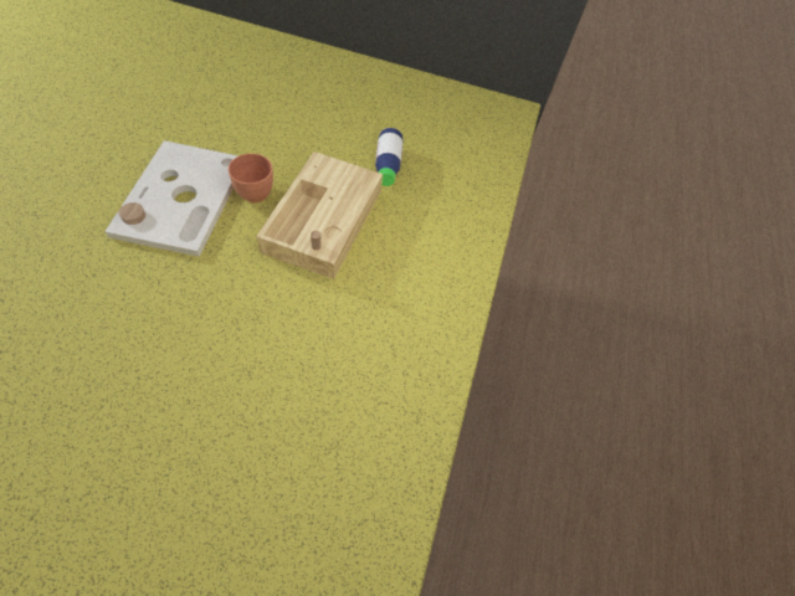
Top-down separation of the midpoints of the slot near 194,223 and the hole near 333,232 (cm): 22.0
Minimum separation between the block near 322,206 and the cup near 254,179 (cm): 3.1
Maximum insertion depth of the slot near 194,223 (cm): 1.3
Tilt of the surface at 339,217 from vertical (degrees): 90
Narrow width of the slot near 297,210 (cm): 4.9
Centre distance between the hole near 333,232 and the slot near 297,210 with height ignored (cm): 7.1
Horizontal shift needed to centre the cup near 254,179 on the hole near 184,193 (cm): 11.1
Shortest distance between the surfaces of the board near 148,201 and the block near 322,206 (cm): 8.6
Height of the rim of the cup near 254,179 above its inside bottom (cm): 5.0
